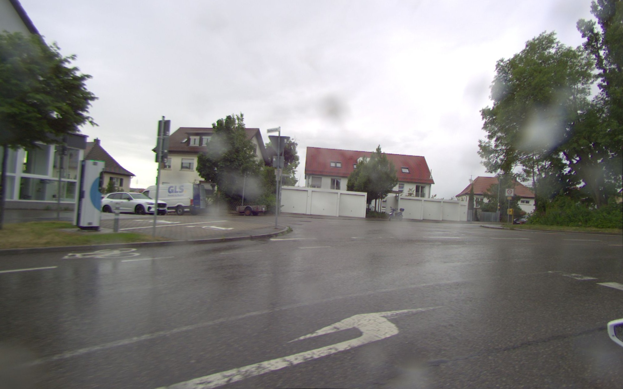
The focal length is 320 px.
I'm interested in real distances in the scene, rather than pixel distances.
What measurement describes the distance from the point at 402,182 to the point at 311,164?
48.2 feet

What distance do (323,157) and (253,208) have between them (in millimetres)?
29153

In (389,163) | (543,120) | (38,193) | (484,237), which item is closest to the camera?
(484,237)

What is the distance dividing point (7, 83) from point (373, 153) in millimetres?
31299

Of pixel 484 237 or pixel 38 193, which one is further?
pixel 38 193

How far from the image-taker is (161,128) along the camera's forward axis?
8.27 m

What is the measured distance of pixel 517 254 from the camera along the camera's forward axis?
8099mm

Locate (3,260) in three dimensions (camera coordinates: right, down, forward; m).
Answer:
(-5.93, 1.16, 6.09)

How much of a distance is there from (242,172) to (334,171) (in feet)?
73.3

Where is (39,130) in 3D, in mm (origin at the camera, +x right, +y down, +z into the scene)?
(-6816, -1578, 7928)

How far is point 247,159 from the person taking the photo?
29424 millimetres

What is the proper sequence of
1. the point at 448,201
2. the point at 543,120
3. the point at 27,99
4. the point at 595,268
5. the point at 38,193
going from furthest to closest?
the point at 448,201
the point at 543,120
the point at 38,193
the point at 27,99
the point at 595,268

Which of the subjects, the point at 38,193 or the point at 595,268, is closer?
the point at 595,268

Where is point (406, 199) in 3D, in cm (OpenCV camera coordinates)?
(1096, 27, 3800)

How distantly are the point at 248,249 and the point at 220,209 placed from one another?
22.4 meters

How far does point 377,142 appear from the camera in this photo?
1392 inches

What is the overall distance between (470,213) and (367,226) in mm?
41637

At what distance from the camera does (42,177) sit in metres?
14.7

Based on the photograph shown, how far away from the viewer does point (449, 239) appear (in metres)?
10.7

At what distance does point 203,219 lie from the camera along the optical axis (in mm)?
12898

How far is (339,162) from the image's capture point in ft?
169

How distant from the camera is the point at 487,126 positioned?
89.4ft
